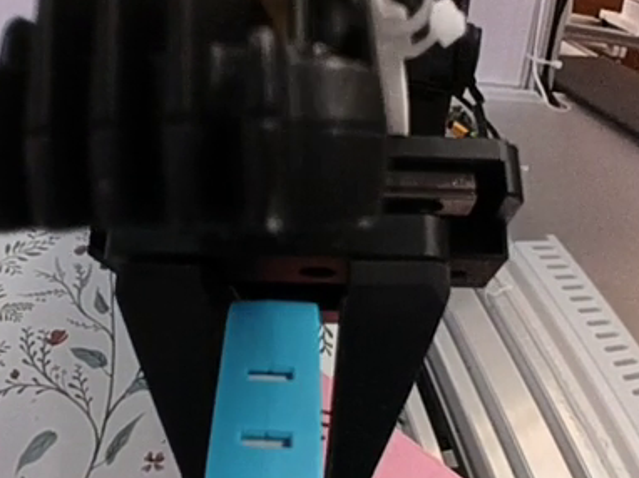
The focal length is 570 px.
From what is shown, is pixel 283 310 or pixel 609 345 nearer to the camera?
pixel 283 310

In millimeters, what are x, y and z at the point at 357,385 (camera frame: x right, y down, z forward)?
(8, 28, 108)

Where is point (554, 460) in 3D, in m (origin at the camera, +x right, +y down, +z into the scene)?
(0.112, 0.100, 0.238)

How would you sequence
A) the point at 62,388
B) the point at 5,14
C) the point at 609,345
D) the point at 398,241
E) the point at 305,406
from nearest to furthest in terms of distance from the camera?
the point at 305,406
the point at 398,241
the point at 62,388
the point at 609,345
the point at 5,14

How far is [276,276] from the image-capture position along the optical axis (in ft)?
0.39

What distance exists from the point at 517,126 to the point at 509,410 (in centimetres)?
38.0

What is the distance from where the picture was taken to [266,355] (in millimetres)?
92

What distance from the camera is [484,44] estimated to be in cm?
64.6

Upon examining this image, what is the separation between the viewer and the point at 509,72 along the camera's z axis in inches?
26.44

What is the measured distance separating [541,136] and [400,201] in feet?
1.62

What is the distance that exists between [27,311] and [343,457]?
0.832 feet

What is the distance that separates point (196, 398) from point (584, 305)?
0.966 ft

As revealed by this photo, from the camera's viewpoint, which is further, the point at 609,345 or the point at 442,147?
the point at 609,345

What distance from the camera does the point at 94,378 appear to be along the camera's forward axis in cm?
25.9

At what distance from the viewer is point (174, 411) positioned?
10.9 centimetres

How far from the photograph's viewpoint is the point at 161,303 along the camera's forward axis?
0.11 m

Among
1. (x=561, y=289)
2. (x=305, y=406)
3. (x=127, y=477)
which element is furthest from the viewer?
(x=561, y=289)

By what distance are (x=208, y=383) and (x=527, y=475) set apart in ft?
0.61

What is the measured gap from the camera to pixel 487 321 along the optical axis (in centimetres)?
31.6

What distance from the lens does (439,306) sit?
4.20 inches

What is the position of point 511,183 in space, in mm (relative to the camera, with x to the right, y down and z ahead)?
(41, -12, 116)

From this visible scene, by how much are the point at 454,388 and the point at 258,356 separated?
0.20 metres

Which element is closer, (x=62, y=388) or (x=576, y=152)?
(x=62, y=388)
